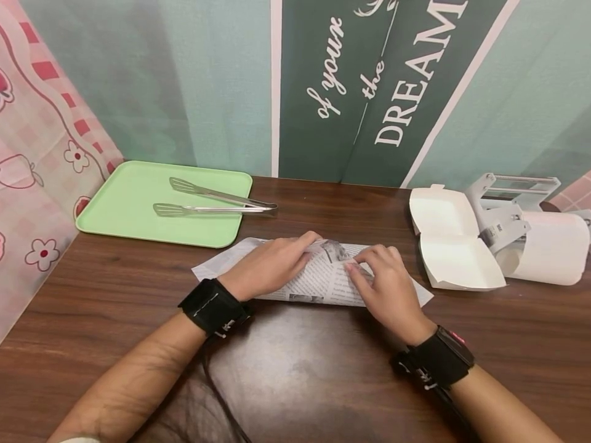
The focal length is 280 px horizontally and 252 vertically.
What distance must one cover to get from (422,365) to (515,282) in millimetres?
311

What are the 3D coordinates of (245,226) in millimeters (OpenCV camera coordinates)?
(-101, 12, 565)

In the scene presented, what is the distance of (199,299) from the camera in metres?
0.347

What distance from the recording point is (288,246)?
39.1cm

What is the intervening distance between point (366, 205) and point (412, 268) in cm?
18.3

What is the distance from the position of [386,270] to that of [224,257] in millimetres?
285

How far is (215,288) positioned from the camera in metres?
0.353

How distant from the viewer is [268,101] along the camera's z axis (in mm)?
508

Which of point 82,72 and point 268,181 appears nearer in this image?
point 82,72

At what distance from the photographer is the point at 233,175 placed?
625mm

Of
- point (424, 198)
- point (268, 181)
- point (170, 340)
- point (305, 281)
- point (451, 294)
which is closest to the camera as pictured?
point (170, 340)

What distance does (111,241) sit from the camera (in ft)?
1.722

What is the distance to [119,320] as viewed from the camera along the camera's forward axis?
0.434m

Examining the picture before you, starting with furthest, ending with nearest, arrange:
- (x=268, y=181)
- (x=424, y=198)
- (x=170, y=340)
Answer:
(x=268, y=181), (x=424, y=198), (x=170, y=340)

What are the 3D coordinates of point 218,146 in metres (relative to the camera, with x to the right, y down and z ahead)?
(-0.163, -0.176, 0.593)

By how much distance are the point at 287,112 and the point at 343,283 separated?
1.155ft

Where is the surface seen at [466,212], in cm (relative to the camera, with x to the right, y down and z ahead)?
(34.7, -2.1, 58.5)

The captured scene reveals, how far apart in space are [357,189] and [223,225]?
33.1 cm

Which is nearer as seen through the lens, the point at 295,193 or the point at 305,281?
the point at 305,281

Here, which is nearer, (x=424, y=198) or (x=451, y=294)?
(x=451, y=294)

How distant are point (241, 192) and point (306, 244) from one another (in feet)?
0.857

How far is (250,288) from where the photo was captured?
0.356 metres

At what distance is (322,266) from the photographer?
0.445 metres
